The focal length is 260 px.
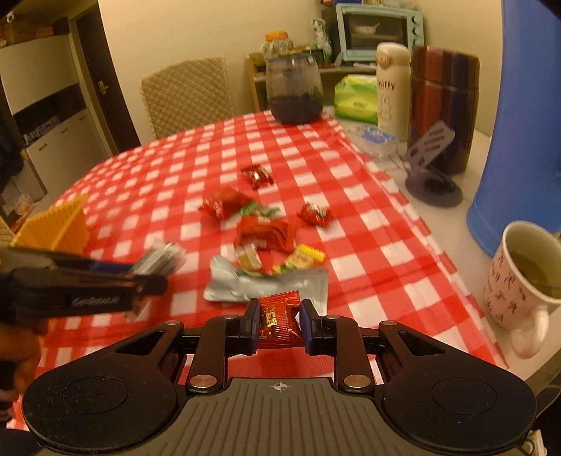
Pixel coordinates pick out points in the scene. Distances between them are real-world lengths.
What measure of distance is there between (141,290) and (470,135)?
0.47 metres

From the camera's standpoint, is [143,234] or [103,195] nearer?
[143,234]

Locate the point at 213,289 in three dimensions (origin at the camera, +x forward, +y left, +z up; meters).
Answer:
(0.239, 0.063, -0.045)

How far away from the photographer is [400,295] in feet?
0.71

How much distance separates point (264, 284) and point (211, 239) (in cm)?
12.0

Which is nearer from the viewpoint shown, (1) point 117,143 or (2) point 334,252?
(2) point 334,252

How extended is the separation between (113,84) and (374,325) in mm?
3511

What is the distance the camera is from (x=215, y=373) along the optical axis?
2.40 inches

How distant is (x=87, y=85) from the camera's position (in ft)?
6.75

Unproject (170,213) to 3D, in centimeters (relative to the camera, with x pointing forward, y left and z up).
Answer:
(36.4, 16.1, 4.2)

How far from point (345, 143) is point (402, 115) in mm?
129

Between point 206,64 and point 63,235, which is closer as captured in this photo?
point 63,235

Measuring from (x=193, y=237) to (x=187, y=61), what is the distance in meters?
1.10

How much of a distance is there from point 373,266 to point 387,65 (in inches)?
13.92

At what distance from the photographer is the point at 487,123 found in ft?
1.84

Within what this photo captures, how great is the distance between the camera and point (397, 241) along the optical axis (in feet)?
0.86

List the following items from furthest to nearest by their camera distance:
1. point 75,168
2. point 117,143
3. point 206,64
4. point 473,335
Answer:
point 117,143, point 75,168, point 206,64, point 473,335

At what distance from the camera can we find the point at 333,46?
0.98 metres

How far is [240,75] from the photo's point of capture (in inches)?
47.19

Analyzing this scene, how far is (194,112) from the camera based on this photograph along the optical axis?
43.67 inches

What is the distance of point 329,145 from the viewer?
0.44 metres

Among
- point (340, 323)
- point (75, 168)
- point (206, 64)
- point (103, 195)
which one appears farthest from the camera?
point (75, 168)

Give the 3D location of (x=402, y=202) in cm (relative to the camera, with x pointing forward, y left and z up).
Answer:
(30.2, -15.5, 4.9)
